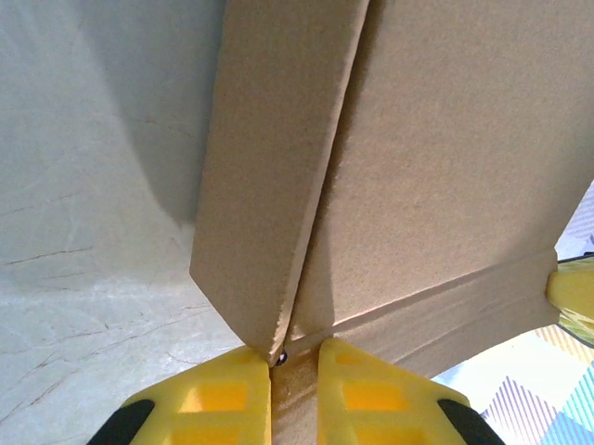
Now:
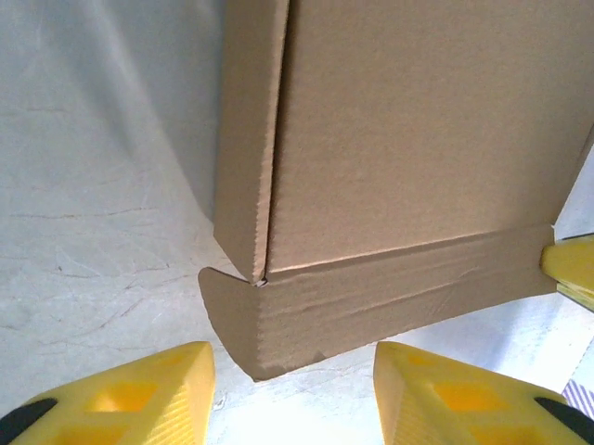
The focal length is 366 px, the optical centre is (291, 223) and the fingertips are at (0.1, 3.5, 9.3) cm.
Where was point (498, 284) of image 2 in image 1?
[509, 317]
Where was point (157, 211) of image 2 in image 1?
[91, 254]
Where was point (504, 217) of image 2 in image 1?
[524, 243]
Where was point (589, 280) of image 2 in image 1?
[590, 309]
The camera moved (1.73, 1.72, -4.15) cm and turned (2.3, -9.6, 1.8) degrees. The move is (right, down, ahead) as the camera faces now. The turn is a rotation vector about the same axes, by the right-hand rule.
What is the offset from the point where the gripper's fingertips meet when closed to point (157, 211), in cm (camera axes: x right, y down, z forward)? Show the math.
In image 1: (91, 254)
Lens distortion: small
With the camera's turn undone = (91, 254) rotated by (-2.3, 9.6, -1.8) degrees = (165, 271)
Shift in y = 271 − 211 = 60 px
Pixels from centre = 271 − 223 = 48 px
Depth = (focal length × move down − pixels from centre × move ahead) ÷ shift = (366 × 1.72 − 48 × (-4.15)) ÷ 60 = (629.52 − (-199.2)) ÷ 60 = 828.72 ÷ 60 = 13.8 cm
Right of the camera = (x − centre x) × depth ÷ focal length = (157 − 291) × 13.8 ÷ 366 = -5.1 cm
Down from the camera = (y − centre y) × depth ÷ focal length = (211 − 223) × 13.8 ÷ 366 = -0.5 cm
Offset = (right, down, depth) − fingertips = (-5.1, -0.5, 13.8) − (0.1, 3.5, 9.3) = (-5.2, -4.0, 4.5) cm
Would closing now pinch that exact spot? no
